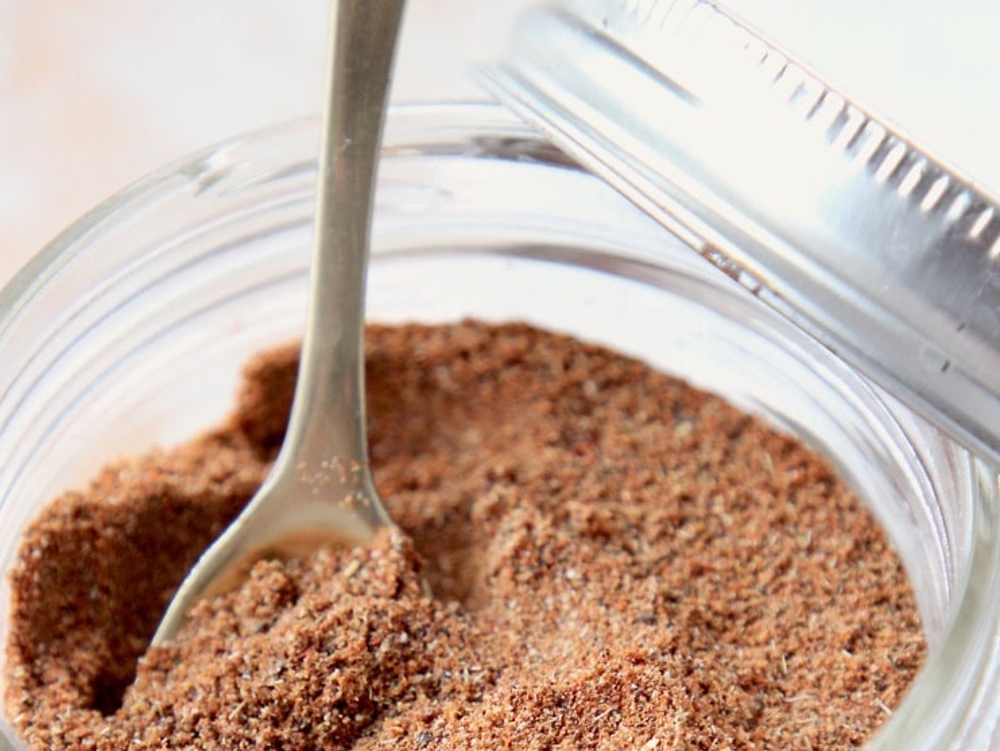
Query: How much distance separates the camera from the spice in jar? Roughly is fine. Don't use digits.
Result: nineteen centimetres
